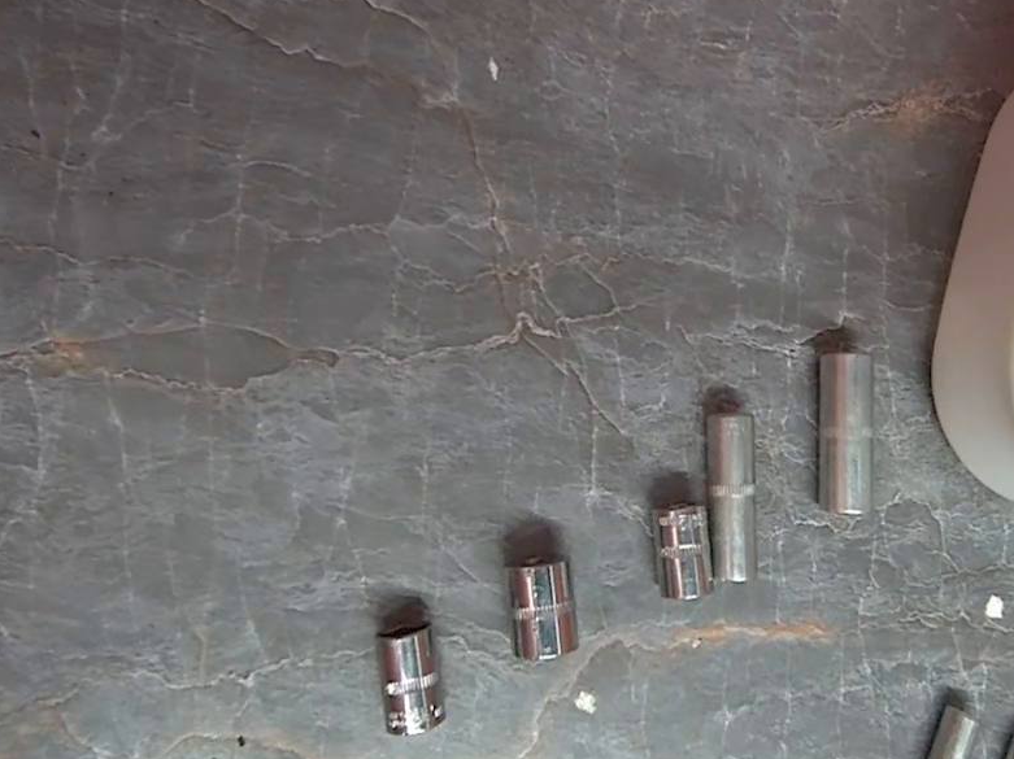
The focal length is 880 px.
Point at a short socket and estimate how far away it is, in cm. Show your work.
Position in the image: (540, 580)
Edge pixels: (538, 562), (548, 659)
Apparent size = sqrt((548 - 538)**2 + (659 - 562)**2) = 98 px
True size ~ 2.6 cm
Distance = focal length * true size / apparent size = 880 * 2.6 / 98 = 23.3 cm
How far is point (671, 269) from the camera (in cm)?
27.7
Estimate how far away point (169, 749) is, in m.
0.239
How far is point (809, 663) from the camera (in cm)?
28.4
